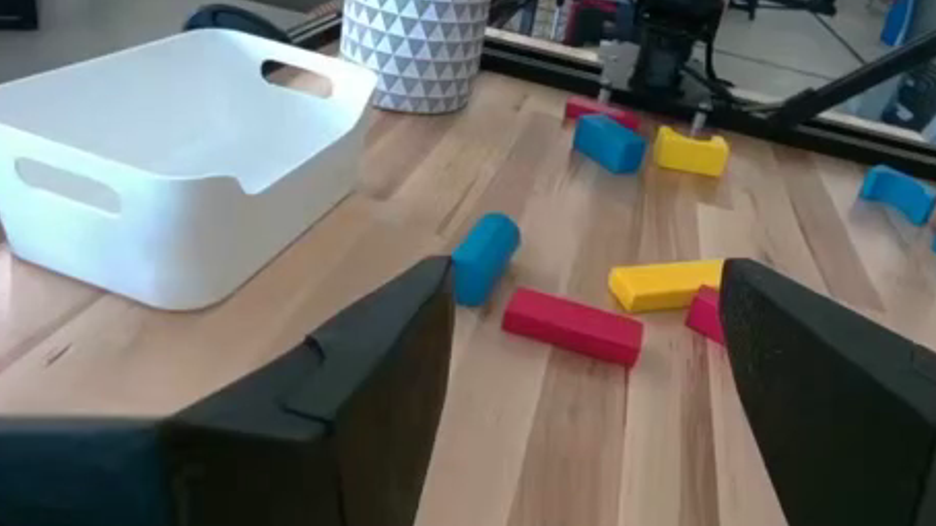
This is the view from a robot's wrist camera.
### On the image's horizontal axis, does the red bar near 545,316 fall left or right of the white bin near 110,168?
right

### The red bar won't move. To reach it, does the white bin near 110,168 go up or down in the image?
down

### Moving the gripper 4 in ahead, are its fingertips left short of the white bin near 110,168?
Yes

